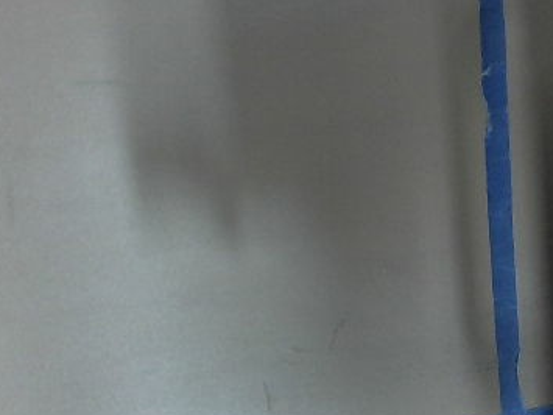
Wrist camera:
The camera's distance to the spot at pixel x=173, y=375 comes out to 28.3 cm.
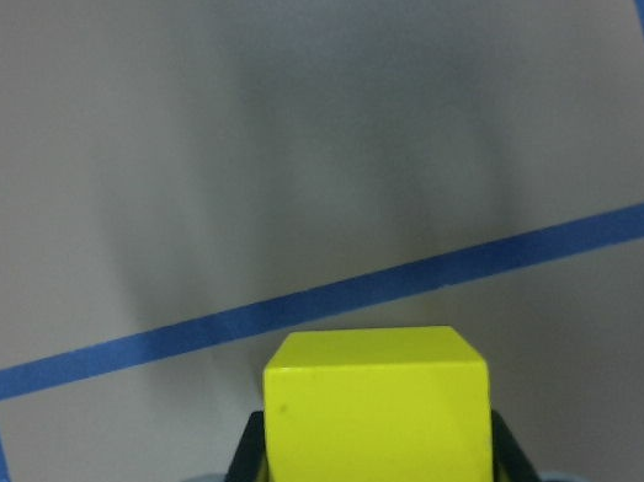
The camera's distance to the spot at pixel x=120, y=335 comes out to 18.6 cm.
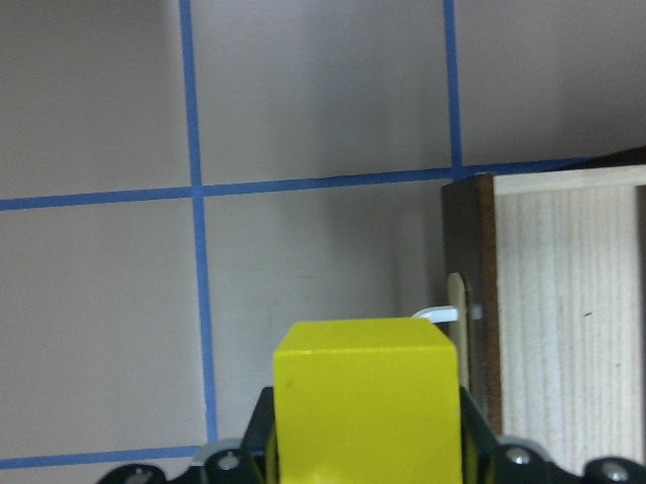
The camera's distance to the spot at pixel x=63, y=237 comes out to 42.6 cm.
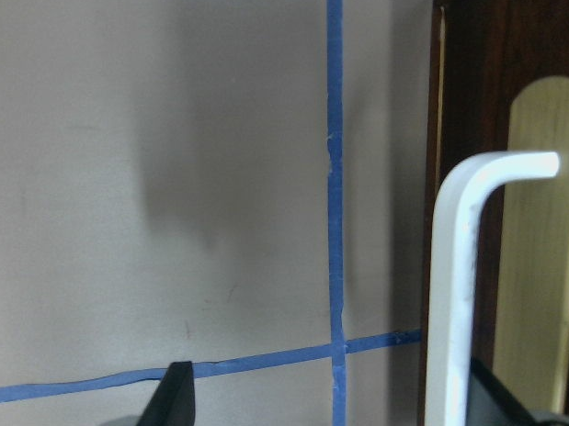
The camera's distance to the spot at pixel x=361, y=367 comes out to 30.4 cm.
